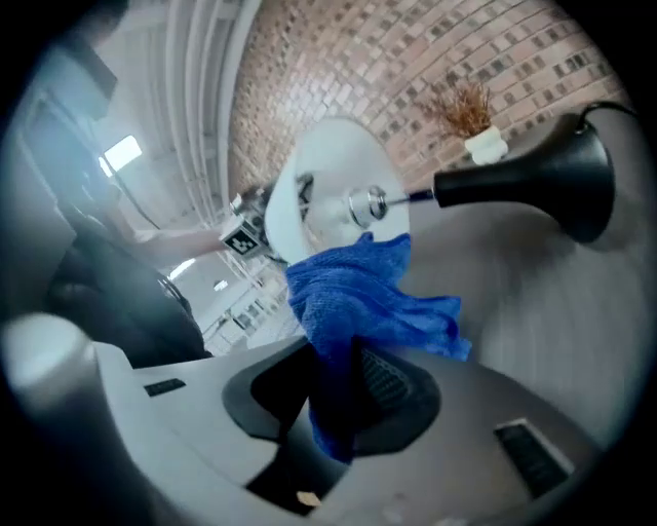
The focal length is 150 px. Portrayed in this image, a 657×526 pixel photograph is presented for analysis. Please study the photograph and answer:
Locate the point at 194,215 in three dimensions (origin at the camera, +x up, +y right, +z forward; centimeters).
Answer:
(91.8, -276.7, 251.4)

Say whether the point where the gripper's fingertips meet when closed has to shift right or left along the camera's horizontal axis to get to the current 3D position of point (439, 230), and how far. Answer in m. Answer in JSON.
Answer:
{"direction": "right", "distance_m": 0.204}

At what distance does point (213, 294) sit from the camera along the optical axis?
3527 millimetres

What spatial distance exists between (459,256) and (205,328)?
4.971 metres

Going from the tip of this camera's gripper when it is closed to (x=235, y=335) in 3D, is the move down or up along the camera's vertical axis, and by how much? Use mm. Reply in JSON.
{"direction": "down", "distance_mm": 2052}

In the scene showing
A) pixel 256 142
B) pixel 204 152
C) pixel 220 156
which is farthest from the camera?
pixel 220 156

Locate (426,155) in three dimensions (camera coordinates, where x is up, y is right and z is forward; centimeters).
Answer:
(47.2, 44.0, 55.1)

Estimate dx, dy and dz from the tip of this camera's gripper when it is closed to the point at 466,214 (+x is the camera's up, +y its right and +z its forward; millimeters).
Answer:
(131, 240, 99)

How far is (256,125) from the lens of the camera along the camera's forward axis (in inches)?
38.73

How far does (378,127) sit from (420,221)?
603mm

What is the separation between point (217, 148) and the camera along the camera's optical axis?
5.163 feet

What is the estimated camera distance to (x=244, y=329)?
3712 millimetres

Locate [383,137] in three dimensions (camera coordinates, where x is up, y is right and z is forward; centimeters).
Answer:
(59.4, 26.3, 60.9)

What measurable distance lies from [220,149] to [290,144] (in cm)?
145.9

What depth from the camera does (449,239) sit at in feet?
0.655

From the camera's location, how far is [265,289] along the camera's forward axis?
7.337 feet

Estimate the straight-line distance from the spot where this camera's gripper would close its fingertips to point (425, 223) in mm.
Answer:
322

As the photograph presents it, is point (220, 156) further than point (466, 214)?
Yes

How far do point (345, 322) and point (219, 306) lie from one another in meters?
4.702

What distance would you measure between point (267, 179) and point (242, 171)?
515 mm

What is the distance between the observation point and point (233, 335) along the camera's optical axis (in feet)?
11.977

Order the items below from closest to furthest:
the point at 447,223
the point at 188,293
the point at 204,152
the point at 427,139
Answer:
the point at 447,223
the point at 427,139
the point at 204,152
the point at 188,293

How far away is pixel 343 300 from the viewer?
10.5 cm

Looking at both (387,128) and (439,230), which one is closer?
(439,230)

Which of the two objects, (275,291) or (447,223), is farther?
(275,291)

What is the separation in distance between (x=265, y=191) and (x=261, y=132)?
129.1 centimetres

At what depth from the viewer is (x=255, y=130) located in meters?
1.028
